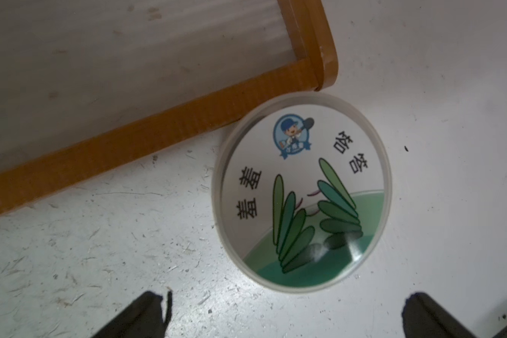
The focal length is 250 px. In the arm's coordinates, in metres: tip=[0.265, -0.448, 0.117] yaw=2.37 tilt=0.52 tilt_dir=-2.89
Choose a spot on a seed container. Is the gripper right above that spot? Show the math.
Seed container: at (300, 195)
Where the gripper would land: (276, 285)
Offset right in the image ≈ 0.010 m
Offset up in the image ≈ 0.037 m
Image right, in the arm's axes = (cos(yaw), sin(yaw)) = (cos(2.37), sin(2.37)) = (-0.717, 0.697)
Image up, in the arm's axes = (-sin(yaw), cos(yaw)) = (-0.697, -0.717)
Move = offset right × image right + offset up × image up = 0.010 × (-0.717, 0.697) + 0.037 × (-0.697, -0.717) = (-0.033, -0.020) m
New position = tip + move = (0.265, -0.448) + (-0.033, -0.020) = (0.232, -0.468) m
Distance to move = √((-0.033)² + (-0.020)²) = 0.039 m
Lined up (within 0.02 m)? 0.039 ≥ 0.02, so no
